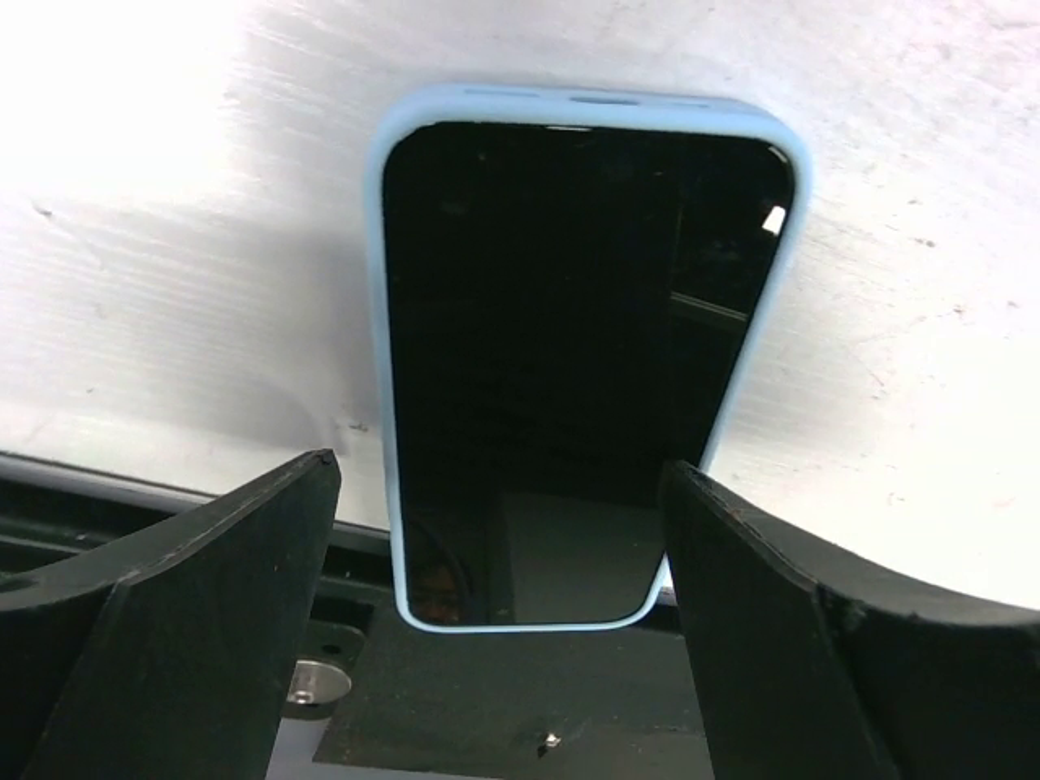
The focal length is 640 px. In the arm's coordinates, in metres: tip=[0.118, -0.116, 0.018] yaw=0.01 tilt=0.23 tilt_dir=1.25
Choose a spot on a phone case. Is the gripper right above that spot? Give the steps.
Phone case: pixel (558, 106)
Spot straight below the gripper: (495, 470)
Offset right in the picture ≈ 0.012 m
Offset up in the picture ≈ 0.080 m
Picture right, in the arm's axes = (cos(yaw), sin(yaw)) = (cos(0.01), sin(0.01)) = (1.000, 0.010)
Picture up, in the arm's axes = (-sin(yaw), cos(yaw)) = (-0.010, 1.000)
Move = offset right · picture right + offset up · picture up = 0.012 · (1.000, 0.010) + 0.080 · (-0.010, 1.000) = (0.011, 0.080) m
New position = tip + move = (0.118, -0.116) + (0.011, 0.080) = (0.129, -0.036) m
Distance to move = √(0.011² + 0.080²) = 0.081 m
Lined up (within 0.02 m)? 0.081 ≥ 0.02, so no
